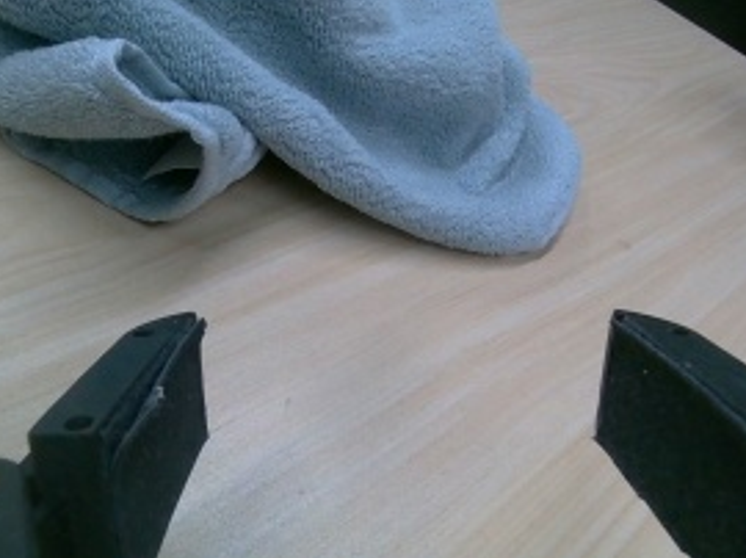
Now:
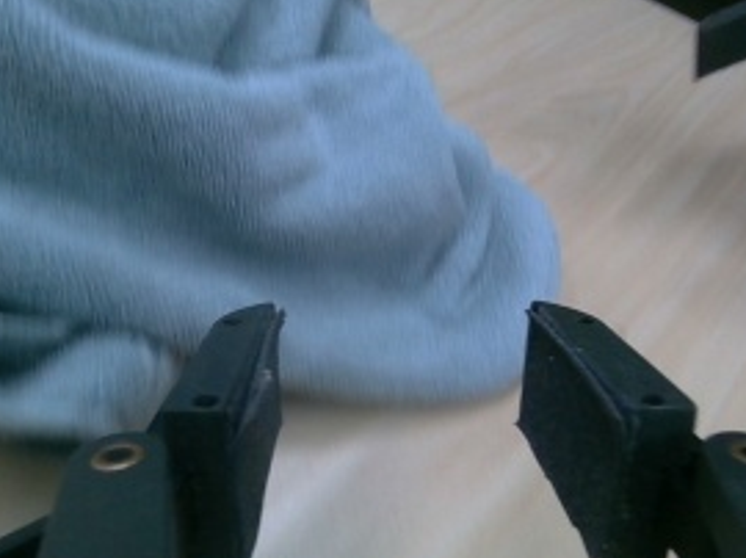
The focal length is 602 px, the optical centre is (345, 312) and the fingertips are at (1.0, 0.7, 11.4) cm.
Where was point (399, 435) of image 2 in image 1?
[425, 263]
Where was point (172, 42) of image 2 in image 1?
out of view
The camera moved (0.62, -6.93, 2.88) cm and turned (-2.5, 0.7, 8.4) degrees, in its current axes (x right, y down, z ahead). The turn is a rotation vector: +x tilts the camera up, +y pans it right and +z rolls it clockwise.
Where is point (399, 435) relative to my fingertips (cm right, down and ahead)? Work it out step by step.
Same point in image 1: (425, 263)
Lens distortion: small
Without the rotation = (425, 263) rotated by (2.5, -0.7, -8.4) degrees = (408, 226)
Disparity in y = 226 − 435 = -209 px
Pixels from centre = 226 − 312 = -86 px
Depth = (focal length × move down − pixels from centre × move ahead) ÷ disparity = (602 × (-6.93) − (-86) × 2.88) ÷ (-209) = (-4171.86 − (-247.68)) ÷ (-209) = -3924.18 ÷ (-209) = 18.8 cm
Right of the camera = (x − centre x) × depth ÷ focal length = (399 − 345) × 18.8 ÷ 602 = 1.7 cm
Down from the camera = (y − centre y) × depth ÷ focal length = (435 − 312) × 18.8 ÷ 602 = 3.8 cm
Offset = (right, down, depth) − fingertips = (1.7, 3.8, 18.8) − (1.0, 0.7, 11.4) = (0.7, 3.1, 7.4) cm
Between the fingers? no
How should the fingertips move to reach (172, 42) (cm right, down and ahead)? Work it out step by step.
Same point in image 1: out of view, so can't triangulate
Depth by eye ≈ 14.8 cm
Right of the camera = (x − centre x) × depth ÷ focal length = (172 − 345) × 14.8 ÷ 602 = -4.3 cm
Down from the camera = (y − centre y) × depth ÷ focal length = (42 − 312) × 14.8 ÷ 602 = -6.6 cm
Offset = (right, down, depth) − fingertips = (-4.3, -6.6, 14.8) − (1.0, 0.7, 11.4) = (-5.3, -7.3, 3.4) cm
Between the fingers? no
